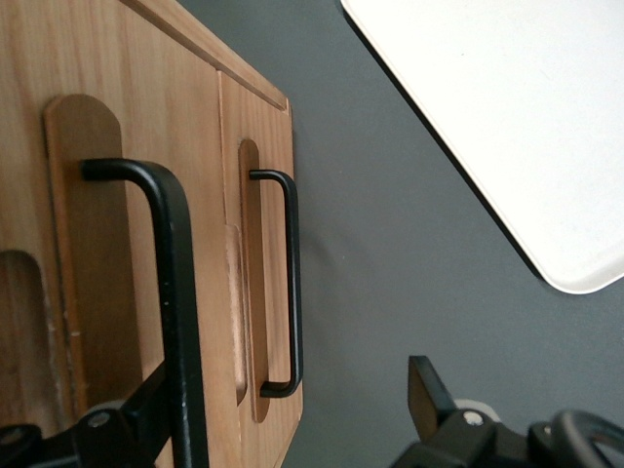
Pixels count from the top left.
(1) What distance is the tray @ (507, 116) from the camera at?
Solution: 34.4 cm
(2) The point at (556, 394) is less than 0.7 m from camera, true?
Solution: yes
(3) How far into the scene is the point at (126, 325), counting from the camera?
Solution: 13.9 cm
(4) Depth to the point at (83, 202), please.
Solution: 12.1 cm
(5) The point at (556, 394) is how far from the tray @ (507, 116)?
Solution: 27.5 cm
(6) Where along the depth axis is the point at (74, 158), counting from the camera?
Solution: 11.8 cm
